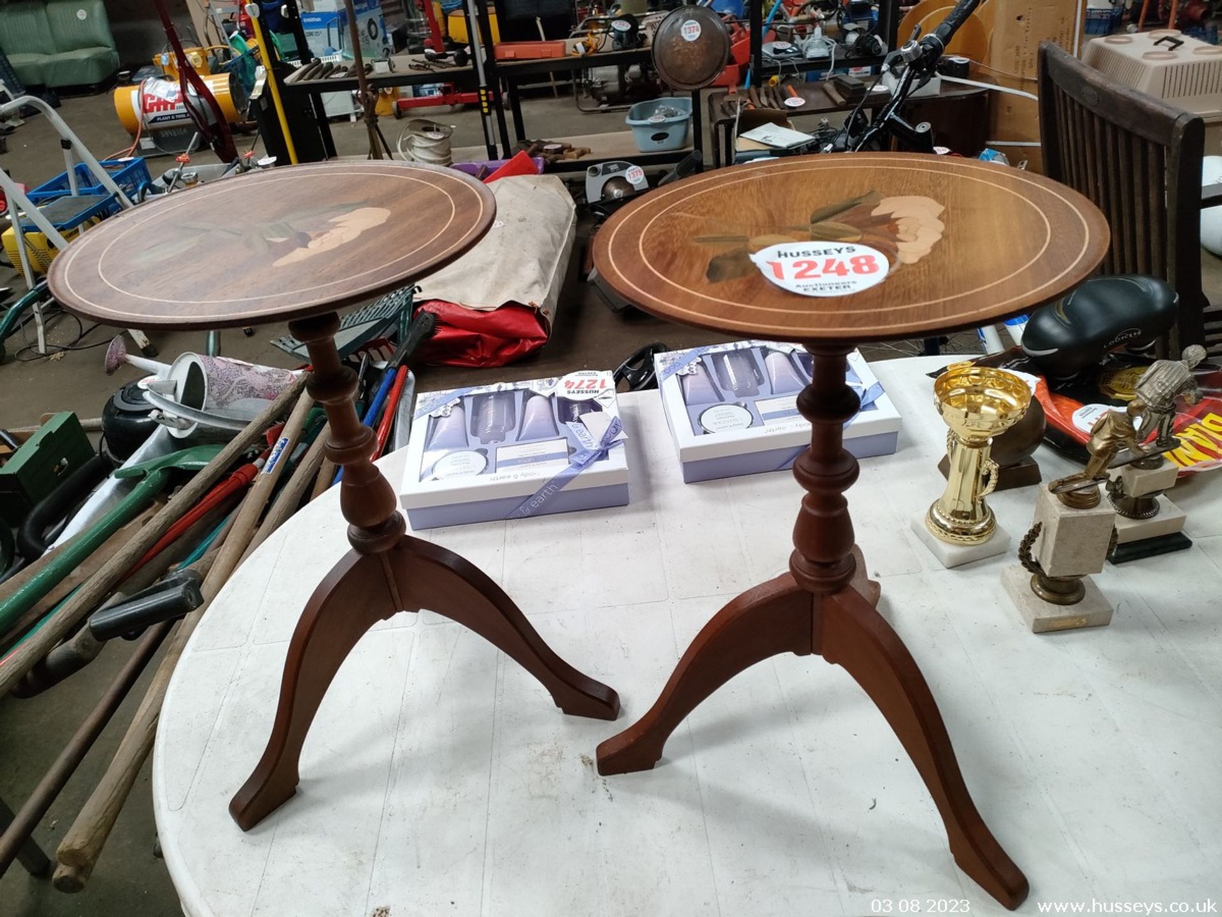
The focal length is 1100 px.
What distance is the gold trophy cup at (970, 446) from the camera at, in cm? 109.5
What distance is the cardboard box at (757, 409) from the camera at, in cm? 131.4
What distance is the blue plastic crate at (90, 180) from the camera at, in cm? 337.4
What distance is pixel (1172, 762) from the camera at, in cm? 97.0
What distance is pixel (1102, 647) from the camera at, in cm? 106.4
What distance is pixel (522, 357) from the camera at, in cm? 250.5
